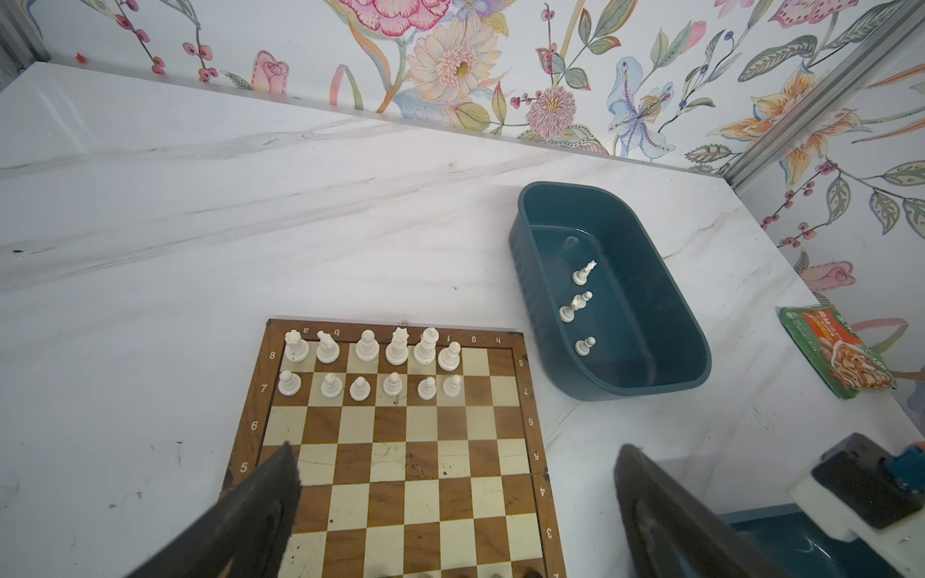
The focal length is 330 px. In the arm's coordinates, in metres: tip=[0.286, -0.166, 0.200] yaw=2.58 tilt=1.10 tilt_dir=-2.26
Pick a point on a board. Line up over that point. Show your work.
Board: pixel (429, 492)
Spot straight below the gripper: (394, 505)
Offset right in the picture: about 0.025 m
Offset up in the picture: about 0.007 m
Picture right, in the arm's axes = (cos(yaw), sin(yaw)) = (cos(2.58), sin(2.58)) = (-0.846, 0.533)
Picture up, in the arm's axes = (-sin(yaw), cos(yaw)) = (-0.533, -0.846)
Move = offset right * picture right + offset up * picture up = 0.025 * (-0.846, 0.533) + 0.007 * (-0.533, -0.846) = (-0.025, 0.007) m
Target = tip + move = (0.286, -0.166) + (-0.025, 0.007) = (0.261, -0.159) m
Distance to move = sqrt((-0.025)^2 + 0.007^2) = 0.026 m
Lined up before the move (within 0.02 m)? 0.026 >= 0.02, so no
